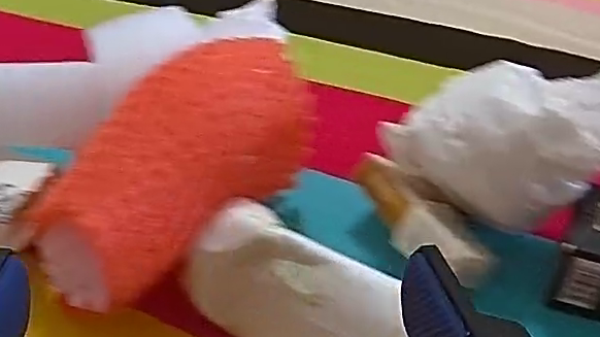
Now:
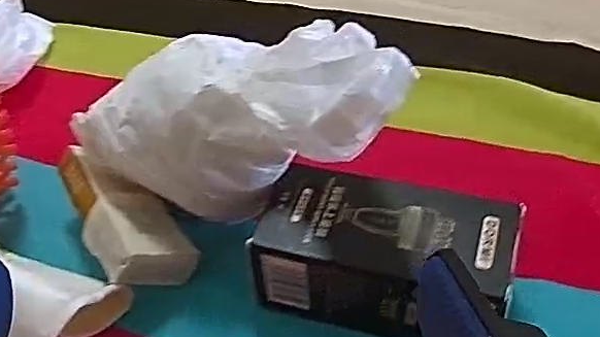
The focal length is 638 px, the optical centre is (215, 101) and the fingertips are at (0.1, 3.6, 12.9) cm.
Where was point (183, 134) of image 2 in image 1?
[521, 150]
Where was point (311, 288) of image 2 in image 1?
out of view
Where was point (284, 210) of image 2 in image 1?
[588, 221]
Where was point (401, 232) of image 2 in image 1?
out of view
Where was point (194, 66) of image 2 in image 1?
[525, 91]
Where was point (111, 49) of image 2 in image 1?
[352, 65]
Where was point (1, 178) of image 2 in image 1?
[289, 181]
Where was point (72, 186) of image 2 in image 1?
[378, 192]
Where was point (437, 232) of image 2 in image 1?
out of view
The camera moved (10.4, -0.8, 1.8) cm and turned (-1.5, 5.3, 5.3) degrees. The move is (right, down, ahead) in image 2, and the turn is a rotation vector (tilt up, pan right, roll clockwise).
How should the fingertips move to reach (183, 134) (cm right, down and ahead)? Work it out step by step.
In image 1: (521, 150)
Lens distortion: too large to triangulate
Depth by eye ≈ 21.2 cm
Right of the camera = (x - centre x) × depth / focal length = (183 - 215) × 21.2 / 638 = -1.1 cm
Down from the camera = (y - centre y) × depth / focal length = (134 - 101) × 21.2 / 638 = 1.1 cm
Offset = (right, down, depth) - fingertips = (-1.1, 1.1, 21.2) - (0.1, 3.6, 12.9) = (-1.2, -2.5, 8.3) cm
Between the fingers? no
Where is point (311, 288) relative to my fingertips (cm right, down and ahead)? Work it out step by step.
In image 1: out of view, so can't triangulate
Depth by eye ≈ 20.1 cm
Right of the camera ≈ 3.2 cm
Down from the camera ≈ 6.1 cm
Offset = (right, down, depth) - fingertips = (3.2, 6.1, 20.1) - (0.1, 3.6, 12.9) = (3.1, 2.5, 7.2) cm
Between the fingers? no
